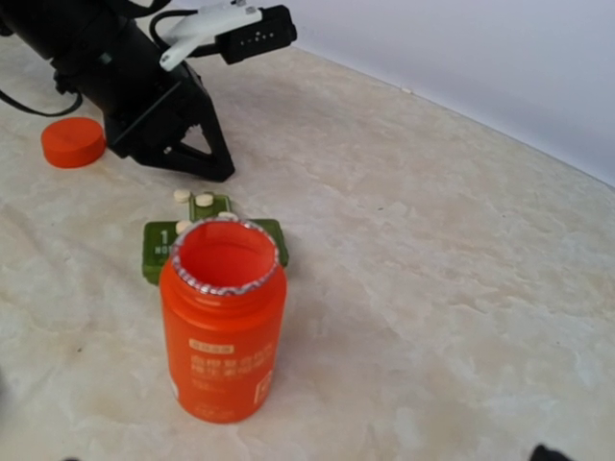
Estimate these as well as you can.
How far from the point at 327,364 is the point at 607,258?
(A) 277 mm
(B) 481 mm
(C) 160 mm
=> (A)
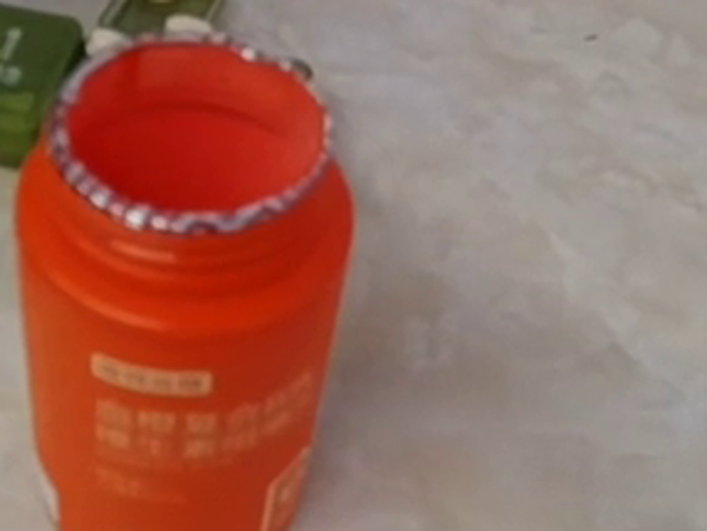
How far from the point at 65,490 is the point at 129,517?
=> 14 mm.
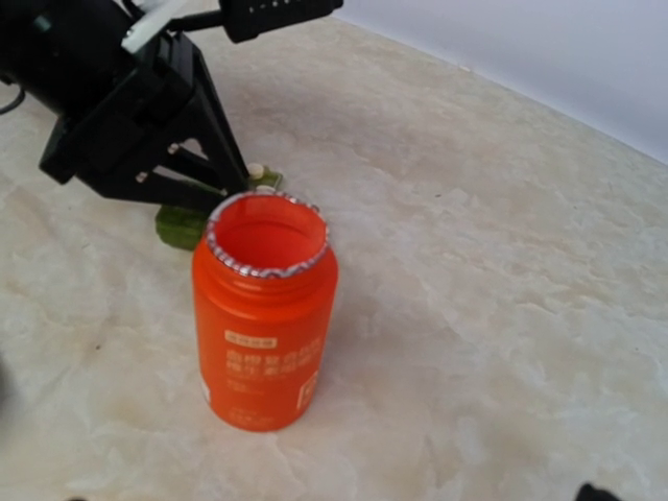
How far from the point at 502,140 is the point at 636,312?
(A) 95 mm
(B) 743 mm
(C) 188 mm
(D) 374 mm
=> (C)
